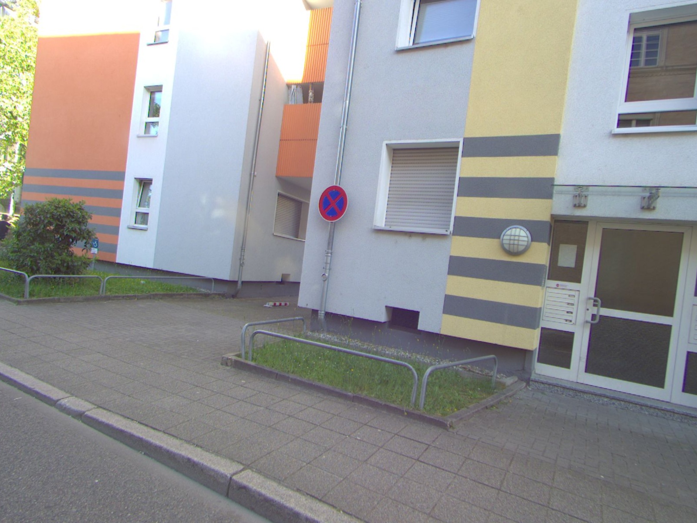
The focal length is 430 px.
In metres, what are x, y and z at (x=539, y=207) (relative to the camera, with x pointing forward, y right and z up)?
(5.83, 2.55, 0.69)

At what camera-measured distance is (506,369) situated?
6011mm

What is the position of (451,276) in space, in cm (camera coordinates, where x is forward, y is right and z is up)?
(632, 151, -21)

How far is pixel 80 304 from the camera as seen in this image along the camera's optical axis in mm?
8419

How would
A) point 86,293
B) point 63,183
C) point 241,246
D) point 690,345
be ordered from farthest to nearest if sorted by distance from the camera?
point 63,183 → point 241,246 → point 86,293 → point 690,345

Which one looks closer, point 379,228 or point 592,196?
point 592,196

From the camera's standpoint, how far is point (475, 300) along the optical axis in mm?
6133

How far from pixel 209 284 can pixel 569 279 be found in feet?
30.9

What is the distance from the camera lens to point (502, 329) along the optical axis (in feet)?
19.5

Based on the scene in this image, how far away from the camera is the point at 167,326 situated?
23.8 ft

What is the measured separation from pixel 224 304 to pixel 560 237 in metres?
7.83

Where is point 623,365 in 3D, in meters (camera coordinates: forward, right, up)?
(5.65, 3.56, -1.30)

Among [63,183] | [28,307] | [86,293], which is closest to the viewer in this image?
[28,307]

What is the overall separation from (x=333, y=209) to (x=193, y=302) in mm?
5191

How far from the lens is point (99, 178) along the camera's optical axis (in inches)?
554

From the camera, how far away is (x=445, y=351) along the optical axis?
633 cm

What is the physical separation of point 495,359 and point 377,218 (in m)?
2.77

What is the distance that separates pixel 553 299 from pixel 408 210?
2460 millimetres

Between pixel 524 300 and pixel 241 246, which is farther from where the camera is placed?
pixel 241 246

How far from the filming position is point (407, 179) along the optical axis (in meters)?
7.08

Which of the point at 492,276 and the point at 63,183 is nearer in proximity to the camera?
the point at 492,276

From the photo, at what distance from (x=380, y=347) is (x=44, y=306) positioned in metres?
6.28

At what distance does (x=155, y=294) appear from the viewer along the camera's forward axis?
32.9 feet
